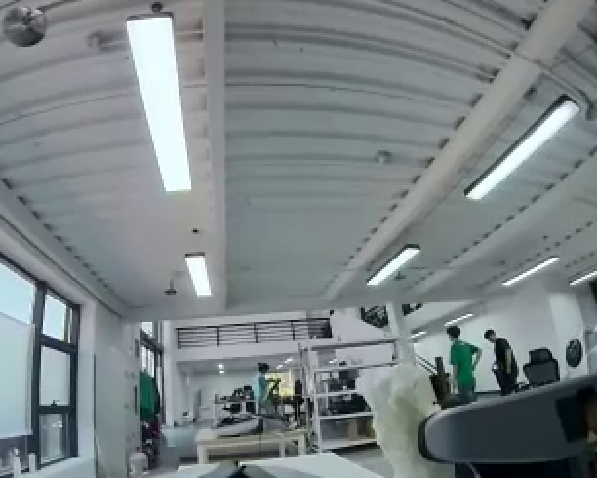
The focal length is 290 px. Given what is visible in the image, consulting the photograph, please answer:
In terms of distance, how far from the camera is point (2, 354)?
1.781 m

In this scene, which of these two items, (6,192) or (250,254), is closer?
(6,192)

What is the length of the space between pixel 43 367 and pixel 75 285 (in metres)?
1.121

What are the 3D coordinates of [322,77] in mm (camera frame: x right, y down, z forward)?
(180, -1046, 1918)

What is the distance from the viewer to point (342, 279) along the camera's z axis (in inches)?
192.48

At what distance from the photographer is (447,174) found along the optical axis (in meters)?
2.668

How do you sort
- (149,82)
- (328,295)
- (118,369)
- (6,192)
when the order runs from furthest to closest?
(328,295) > (118,369) > (6,192) > (149,82)

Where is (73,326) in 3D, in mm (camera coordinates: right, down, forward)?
(-3172, 1097, 3257)

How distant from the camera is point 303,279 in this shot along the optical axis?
16.236 feet

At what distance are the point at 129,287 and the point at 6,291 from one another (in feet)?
6.714

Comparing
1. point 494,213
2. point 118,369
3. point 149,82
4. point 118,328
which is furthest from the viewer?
point 118,328

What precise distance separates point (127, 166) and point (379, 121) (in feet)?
6.433

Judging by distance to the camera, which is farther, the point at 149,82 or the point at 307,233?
the point at 307,233

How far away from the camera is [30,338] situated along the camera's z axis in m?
2.270

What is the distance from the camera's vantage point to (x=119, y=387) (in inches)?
119.73

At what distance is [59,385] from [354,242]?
433.2 centimetres

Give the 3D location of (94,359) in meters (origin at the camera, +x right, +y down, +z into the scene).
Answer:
(-2.784, 1.551, 3.155)

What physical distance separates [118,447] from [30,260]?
8.514 ft

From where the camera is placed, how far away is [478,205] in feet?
11.715

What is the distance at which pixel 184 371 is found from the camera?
4994mm

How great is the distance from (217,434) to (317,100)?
2.755 metres

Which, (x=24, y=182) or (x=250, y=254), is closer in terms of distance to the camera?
(x=24, y=182)

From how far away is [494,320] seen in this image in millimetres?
5405
